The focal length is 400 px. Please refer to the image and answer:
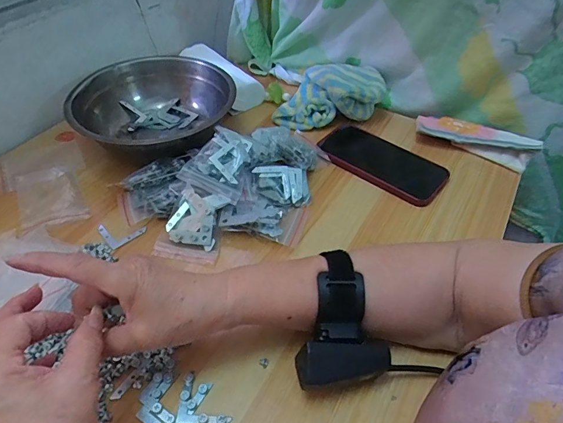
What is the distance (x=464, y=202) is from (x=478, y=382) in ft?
1.018

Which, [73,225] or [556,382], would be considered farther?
[73,225]

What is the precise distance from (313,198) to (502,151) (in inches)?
10.36

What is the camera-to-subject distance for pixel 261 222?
43.6cm

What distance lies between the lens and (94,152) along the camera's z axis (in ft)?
1.774

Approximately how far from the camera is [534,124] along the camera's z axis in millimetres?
554

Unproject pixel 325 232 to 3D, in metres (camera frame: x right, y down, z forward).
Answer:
(0.049, 0.024, 0.449)

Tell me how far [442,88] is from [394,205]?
22.2 centimetres

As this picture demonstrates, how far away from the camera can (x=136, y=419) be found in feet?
1.028

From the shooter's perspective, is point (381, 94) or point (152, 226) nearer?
point (152, 226)

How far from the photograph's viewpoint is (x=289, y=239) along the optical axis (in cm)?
43.4

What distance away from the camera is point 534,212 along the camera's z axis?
62.9 centimetres

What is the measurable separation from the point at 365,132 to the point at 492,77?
7.35 inches

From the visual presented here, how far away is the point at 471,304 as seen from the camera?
0.305 meters

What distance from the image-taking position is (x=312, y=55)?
25.15 inches

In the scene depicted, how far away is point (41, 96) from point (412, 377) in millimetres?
601

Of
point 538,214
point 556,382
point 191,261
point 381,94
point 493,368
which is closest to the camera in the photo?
point 556,382

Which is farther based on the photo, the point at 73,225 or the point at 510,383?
the point at 73,225

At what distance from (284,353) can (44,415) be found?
183 millimetres

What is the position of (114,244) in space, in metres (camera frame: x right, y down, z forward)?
(-0.182, 0.036, 0.436)

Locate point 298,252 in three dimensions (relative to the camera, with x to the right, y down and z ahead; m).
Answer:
(0.018, 0.043, 0.422)

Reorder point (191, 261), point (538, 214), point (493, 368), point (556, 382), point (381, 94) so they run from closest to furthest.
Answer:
point (556, 382)
point (493, 368)
point (191, 261)
point (381, 94)
point (538, 214)

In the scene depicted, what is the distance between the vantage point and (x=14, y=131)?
567 millimetres
